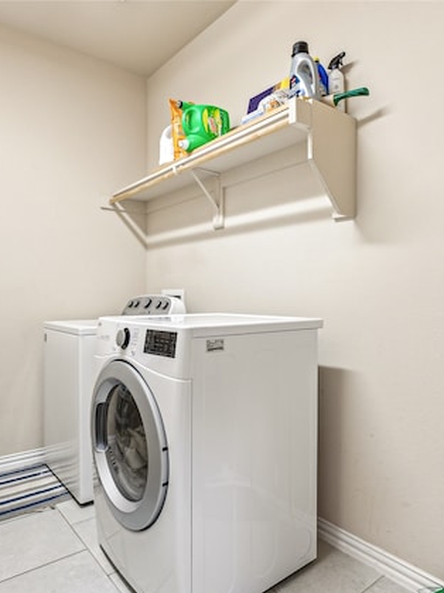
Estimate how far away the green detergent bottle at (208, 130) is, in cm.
207.4
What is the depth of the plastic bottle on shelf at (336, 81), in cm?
169.2
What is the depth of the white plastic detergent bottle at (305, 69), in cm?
163.0
